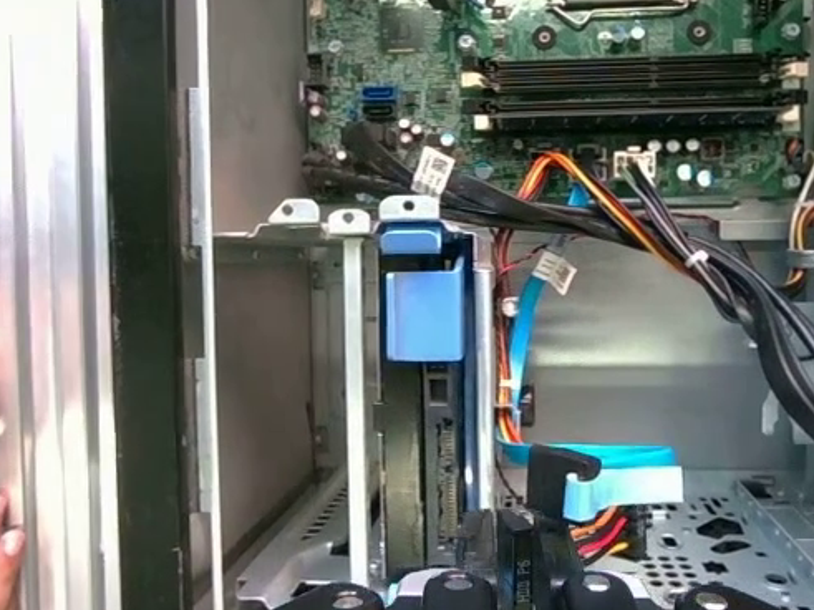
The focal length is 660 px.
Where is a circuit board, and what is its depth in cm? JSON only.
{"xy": [378, 37], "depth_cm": 32.9}
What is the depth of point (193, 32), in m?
0.181
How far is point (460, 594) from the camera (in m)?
0.111
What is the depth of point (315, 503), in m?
0.281
